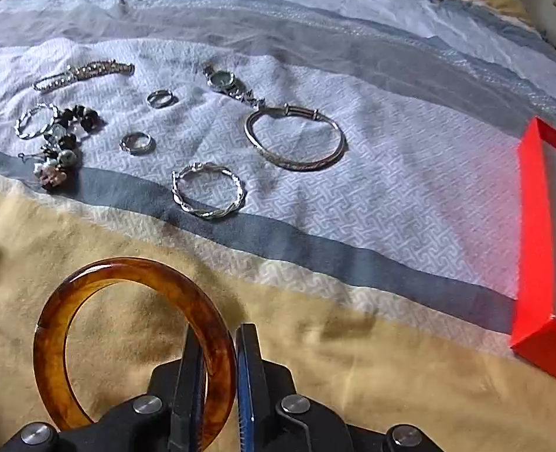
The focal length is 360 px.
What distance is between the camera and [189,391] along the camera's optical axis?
77 mm

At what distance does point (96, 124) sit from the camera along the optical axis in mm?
223

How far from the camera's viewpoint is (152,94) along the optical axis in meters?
0.256

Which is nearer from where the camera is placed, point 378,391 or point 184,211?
point 378,391

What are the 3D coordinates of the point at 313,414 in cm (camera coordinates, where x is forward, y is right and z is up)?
(7.3, 0.9, -4.2)

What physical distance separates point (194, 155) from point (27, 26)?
42.6cm

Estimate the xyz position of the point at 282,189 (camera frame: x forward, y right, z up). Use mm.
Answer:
(209, 3, 21)

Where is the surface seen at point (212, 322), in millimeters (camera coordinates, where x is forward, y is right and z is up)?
(104, -19, -29)

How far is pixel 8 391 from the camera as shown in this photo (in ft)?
0.350

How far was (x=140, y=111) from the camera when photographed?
0.240m

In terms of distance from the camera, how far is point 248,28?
0.357 m

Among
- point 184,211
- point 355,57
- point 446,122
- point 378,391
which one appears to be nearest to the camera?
point 378,391

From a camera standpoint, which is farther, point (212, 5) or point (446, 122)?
point (212, 5)

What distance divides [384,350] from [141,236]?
0.425 feet

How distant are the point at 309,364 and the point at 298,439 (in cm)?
7.8

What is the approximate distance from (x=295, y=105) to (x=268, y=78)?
0.042 m

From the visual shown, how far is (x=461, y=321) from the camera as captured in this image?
16.8 cm

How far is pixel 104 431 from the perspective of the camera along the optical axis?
0.058 meters

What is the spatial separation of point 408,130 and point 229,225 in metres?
0.169

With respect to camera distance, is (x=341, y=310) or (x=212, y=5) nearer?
(x=341, y=310)

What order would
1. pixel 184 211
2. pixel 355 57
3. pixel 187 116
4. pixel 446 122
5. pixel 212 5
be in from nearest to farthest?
pixel 184 211 → pixel 187 116 → pixel 446 122 → pixel 355 57 → pixel 212 5

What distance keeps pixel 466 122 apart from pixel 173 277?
0.295m

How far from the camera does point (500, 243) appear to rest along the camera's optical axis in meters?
0.204
